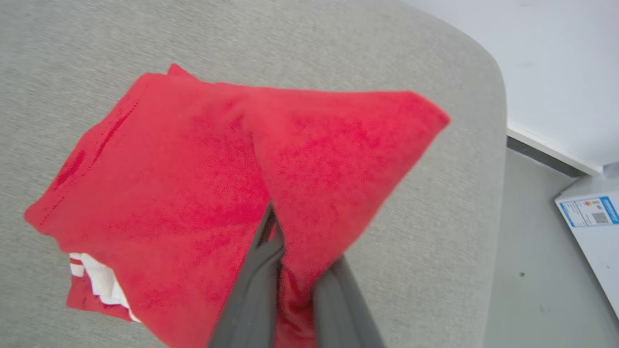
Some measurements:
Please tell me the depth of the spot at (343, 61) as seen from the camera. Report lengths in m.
0.305
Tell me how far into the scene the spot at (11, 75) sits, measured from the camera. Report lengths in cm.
21.4
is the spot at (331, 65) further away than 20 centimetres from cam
yes
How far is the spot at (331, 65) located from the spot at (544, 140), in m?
0.692
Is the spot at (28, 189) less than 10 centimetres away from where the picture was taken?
no
